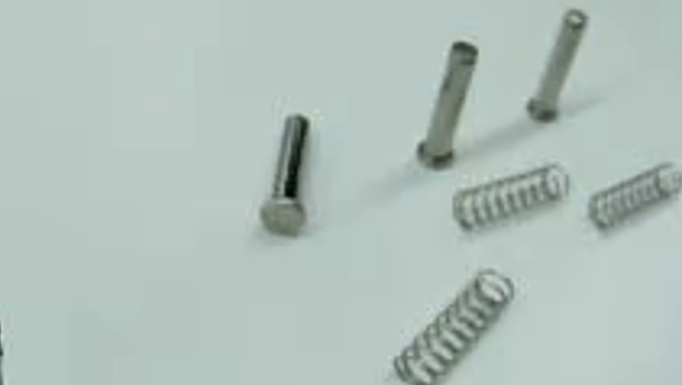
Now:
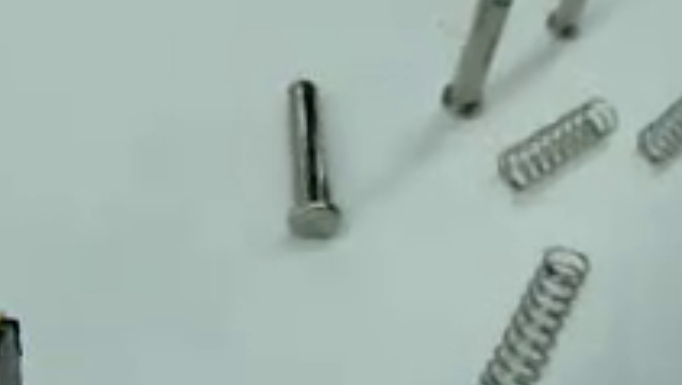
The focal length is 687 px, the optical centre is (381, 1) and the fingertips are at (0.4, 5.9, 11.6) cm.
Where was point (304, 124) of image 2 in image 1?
[292, 148]
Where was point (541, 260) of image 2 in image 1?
[472, 279]
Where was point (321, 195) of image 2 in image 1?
[295, 198]
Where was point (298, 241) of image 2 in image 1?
[268, 235]
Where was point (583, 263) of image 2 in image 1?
[509, 288]
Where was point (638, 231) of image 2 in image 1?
[575, 276]
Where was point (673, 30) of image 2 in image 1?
[644, 122]
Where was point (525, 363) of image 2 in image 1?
[437, 360]
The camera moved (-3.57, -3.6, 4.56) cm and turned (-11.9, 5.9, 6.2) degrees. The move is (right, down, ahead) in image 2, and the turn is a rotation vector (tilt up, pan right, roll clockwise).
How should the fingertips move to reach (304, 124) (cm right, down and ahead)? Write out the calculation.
Same point in image 1: (292, 148)
Lens distortion: small
Without the rotation = (292, 148) rotated by (11.9, -5.9, -6.2) degrees = (231, 17)
Parallax in y = 17 - 124 = -107 px
Pixels from centre = 17 - 1 = 16 px
Depth = (focal length * move down - pixels from centre * move ahead) / parallax = (687 * (-3.6) - 16 * 4.56) / (-107) = (-2473.2 - 72.96) / (-107) = -2546.16 / (-107) = 23.8 cm
Right of the camera = (x - centre x) * depth / focal length = (304 - 381) * 23.8 / 687 = -2.7 cm
Down from the camera = (y - centre y) * depth / focal length = (124 - 1) * 23.8 / 687 = 4.3 cm
Offset = (right, down, depth) - fingertips = (-2.7, 4.3, 23.8) - (0.4, 5.9, 11.6) = (-3.1, -1.6, 12.2) cm
Would closing now pinch that exact spot? no
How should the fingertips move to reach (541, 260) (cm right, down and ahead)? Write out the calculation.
Same point in image 1: (472, 279)
Lens distortion: large, but it mostly cancels out here
Without the rotation = (472, 279) rotated by (11.9, -5.9, -6.2) degrees = (418, 115)
Parallax in y = 115 - 260 = -145 px
Pixels from centre = 115 - 1 = 114 px
Depth = (focal length * move down - pixels from centre * move ahead) / parallax = (687 * (-3.6) - 114 * 4.56) / (-145) = (-2473.2 - 519.84) / (-145) = -2993.04 / (-145) = 20.6 cm
Right of the camera: about 5.2 cm
Down from the camera: about 8.4 cm
Offset = (right, down, depth) - fingertips = (5.2, 8.4, 20.6) - (0.4, 5.9, 11.6) = (4.8, 2.5, 9.0) cm
Would closing now pinch that exact spot? no
